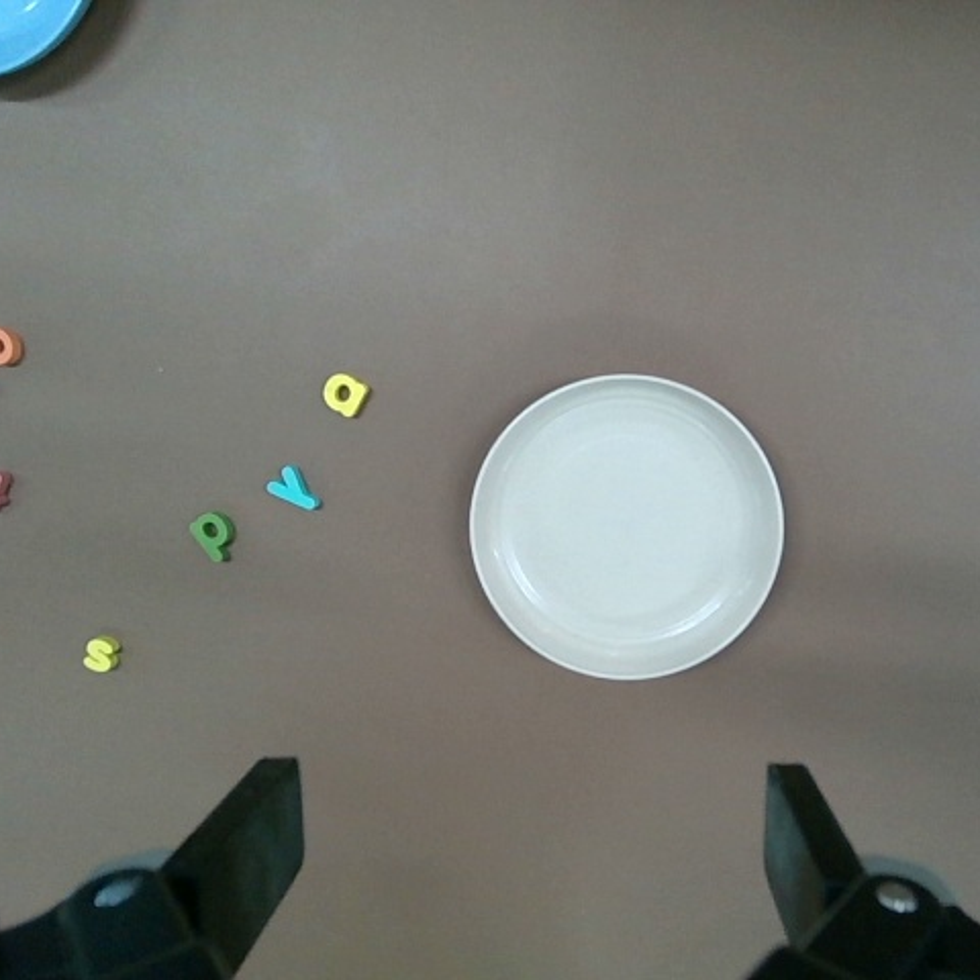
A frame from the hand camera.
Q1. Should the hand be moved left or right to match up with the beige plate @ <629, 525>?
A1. Right, judging by the image.

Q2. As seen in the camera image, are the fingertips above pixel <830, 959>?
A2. Yes.

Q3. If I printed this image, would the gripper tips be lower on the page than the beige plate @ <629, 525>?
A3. Yes.

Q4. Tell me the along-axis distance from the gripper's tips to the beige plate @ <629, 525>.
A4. Roughly 0.360 m.

